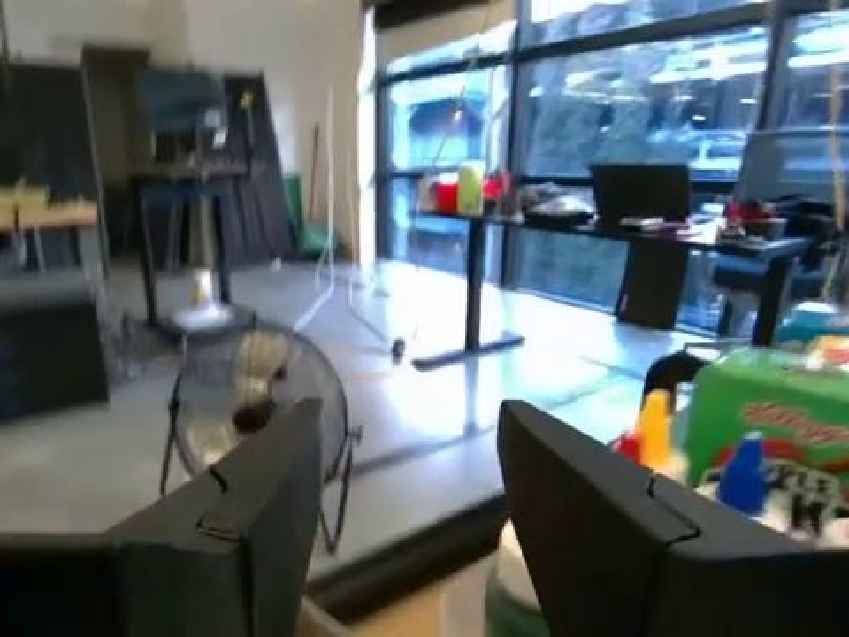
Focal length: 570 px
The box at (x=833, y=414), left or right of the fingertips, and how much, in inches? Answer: right by 6.4 in
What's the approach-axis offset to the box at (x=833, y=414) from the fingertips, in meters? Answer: 0.087 m
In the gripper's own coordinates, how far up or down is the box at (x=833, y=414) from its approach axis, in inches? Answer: down by 1.8 in
